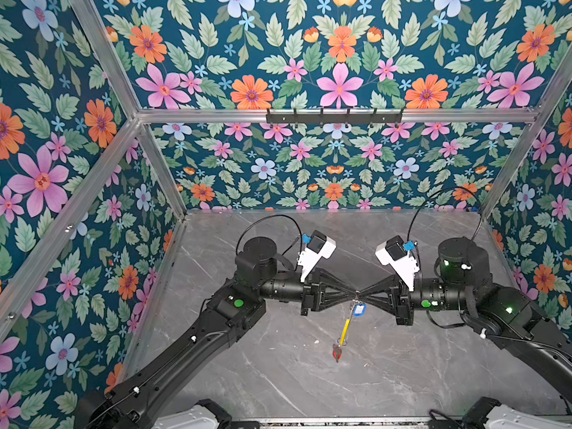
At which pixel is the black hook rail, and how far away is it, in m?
(374, 117), 0.933 m
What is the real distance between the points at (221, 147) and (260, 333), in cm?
61.1
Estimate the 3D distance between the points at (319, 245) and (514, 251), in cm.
86.4
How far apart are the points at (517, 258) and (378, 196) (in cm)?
52.3
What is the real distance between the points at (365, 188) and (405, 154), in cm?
18.8
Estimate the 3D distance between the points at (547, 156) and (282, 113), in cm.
79.7
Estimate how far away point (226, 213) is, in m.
1.238
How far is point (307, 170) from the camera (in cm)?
113.2
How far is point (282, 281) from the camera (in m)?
0.589
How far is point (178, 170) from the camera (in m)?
1.132
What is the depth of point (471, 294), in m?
0.490
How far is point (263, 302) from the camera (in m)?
0.563
